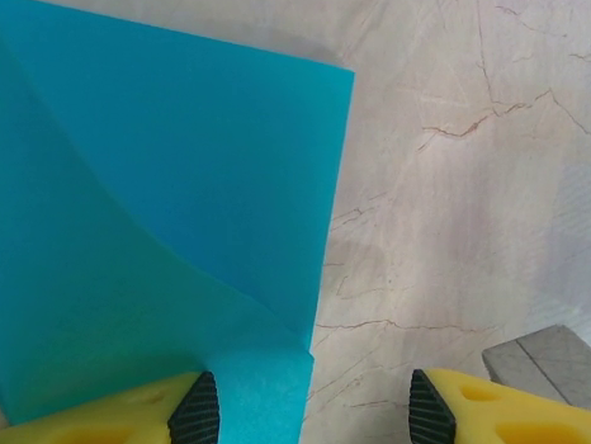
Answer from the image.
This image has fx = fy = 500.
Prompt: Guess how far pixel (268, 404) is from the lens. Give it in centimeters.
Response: 10.5

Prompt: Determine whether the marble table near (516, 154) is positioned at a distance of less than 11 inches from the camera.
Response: Yes

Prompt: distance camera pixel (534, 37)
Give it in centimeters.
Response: 14.2

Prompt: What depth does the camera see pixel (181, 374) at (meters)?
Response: 0.087

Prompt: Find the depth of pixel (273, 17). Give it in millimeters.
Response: 81

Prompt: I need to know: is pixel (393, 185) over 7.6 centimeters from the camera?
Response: Yes

